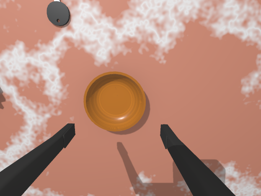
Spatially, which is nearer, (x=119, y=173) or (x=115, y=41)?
(x=115, y=41)

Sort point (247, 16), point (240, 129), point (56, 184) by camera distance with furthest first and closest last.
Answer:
point (56, 184)
point (240, 129)
point (247, 16)

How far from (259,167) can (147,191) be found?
184mm

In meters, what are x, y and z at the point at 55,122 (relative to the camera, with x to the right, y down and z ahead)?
(-0.107, 0.036, 0.215)

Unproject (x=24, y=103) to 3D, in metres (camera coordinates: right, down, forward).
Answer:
(-0.147, 0.007, 0.207)

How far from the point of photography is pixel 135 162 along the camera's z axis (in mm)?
232

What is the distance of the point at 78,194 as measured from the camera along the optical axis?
0.246 metres

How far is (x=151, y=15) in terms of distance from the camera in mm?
182

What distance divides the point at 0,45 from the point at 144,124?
215 mm

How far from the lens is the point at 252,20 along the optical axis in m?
0.185

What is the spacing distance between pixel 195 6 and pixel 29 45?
0.212 m

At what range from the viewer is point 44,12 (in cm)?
18.0

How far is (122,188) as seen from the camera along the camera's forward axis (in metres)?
0.244

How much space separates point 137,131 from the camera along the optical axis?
22.0 cm

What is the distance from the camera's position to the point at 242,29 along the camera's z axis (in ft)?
0.614

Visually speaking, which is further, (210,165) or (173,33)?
(210,165)

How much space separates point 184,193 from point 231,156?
98 millimetres
